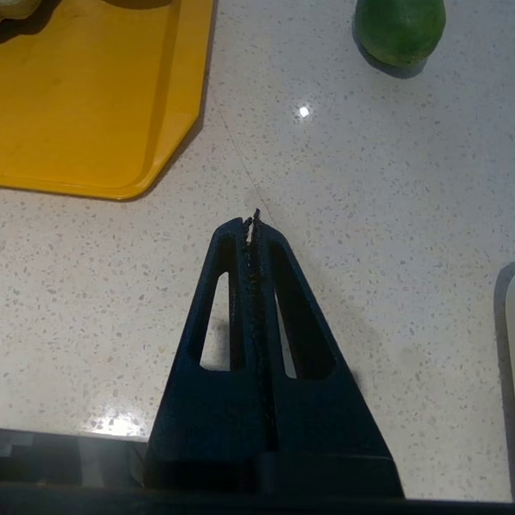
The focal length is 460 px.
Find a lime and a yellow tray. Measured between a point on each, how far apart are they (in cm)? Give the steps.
Lime: pixel (398, 23), depth ≈ 35.1 cm
Yellow tray: pixel (48, 104), depth ≈ 36.9 cm
Offset in the image plane ≈ 27.8 cm
Depth offset = 36.9 − 35.1 = 1.8 cm
Total distance = √(offset in the image plane² + depth offset²) = √(27.8² + 1.8²) = 27.9 cm
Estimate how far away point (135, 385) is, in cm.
31.2
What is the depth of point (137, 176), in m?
0.35
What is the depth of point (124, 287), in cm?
32.9
